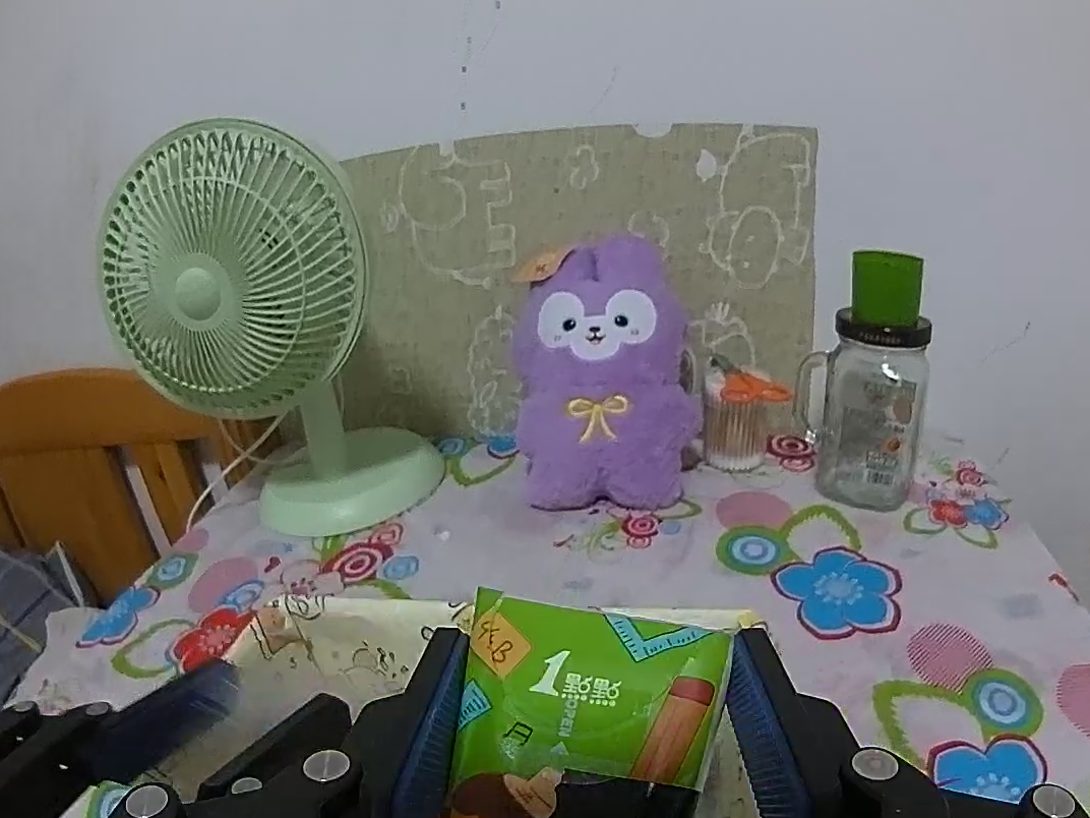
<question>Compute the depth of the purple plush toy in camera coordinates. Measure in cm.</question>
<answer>44.7 centimeters</answer>
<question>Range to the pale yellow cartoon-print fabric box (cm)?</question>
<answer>23.2 centimeters</answer>
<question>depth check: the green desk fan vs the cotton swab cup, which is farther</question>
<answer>the cotton swab cup</answer>
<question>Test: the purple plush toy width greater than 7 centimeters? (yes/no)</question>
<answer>yes</answer>
